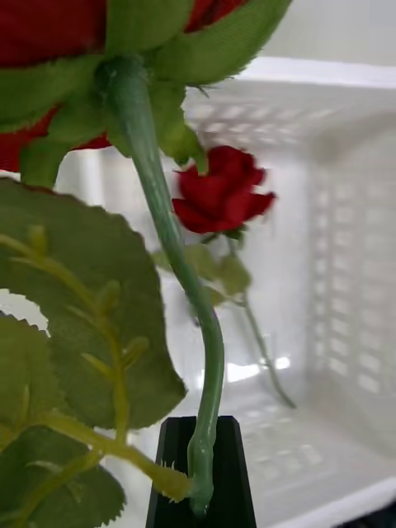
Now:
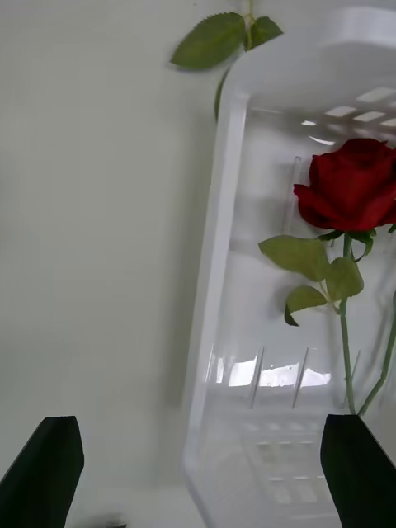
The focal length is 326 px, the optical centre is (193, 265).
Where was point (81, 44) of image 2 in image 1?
out of view
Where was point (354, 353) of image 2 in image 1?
[268, 339]
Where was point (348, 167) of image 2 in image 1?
[204, 176]
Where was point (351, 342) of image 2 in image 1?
[263, 330]
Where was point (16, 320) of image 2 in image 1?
out of view
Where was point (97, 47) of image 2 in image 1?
out of view
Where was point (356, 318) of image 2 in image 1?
[262, 307]
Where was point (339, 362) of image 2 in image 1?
[257, 350]
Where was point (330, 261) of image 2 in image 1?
[219, 260]
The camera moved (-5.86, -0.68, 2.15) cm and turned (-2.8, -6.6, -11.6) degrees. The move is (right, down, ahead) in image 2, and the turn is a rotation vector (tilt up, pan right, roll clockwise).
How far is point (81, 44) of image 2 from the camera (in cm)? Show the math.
Match in image 1: out of view, so can't triangulate
Estimated depth ≈ 23.1 cm
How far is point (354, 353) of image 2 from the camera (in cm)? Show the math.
Match in image 1: (268, 339)
Lens distortion: small
With the camera's turn undone = (268, 339) rotated by (2.8, 6.6, 11.6) degrees = (292, 342)
Parallax in x = 292 − 354 = -62 px
Pixels from centre = 292 − 193 = 99 px
Depth = (focal length × move right − pixels from centre × move ahead) / parallax = (326 × (-5.86) − 99 × 2.15) / (-62) = (-1910.36 − 212.85) / (-62) = -2123.21 / (-62) = 34.2 cm
